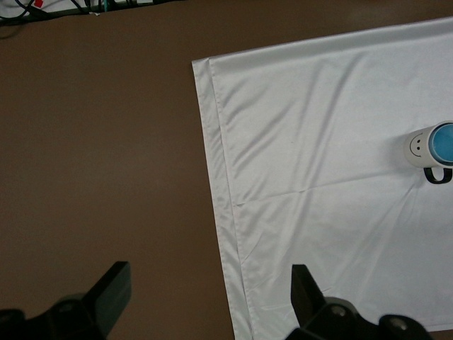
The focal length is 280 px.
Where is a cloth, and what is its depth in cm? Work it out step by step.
Location: (307, 120)
Edge pixels: (214, 207), (424, 177)
Apparent size = √((424 - 214)² + (207 - 177)²) = 212 px
Real size ≈ 48.8 cm
Depth = focal length · real size / apparent size = 280 · 48.8 / 212 = 64.5 cm
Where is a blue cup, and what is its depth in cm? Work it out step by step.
Location: (441, 138)
Edge pixels: (440, 126), (440, 162)
Apparent size = 162 - 126 = 36 px
Real size ≈ 7.2 cm
Depth = focal length · real size / apparent size = 280 · 7.2 / 36 = 56.0 cm
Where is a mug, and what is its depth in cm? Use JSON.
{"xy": [428, 146], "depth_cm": 54.3}
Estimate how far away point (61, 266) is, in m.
0.64
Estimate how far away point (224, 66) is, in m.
0.64
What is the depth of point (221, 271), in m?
0.63
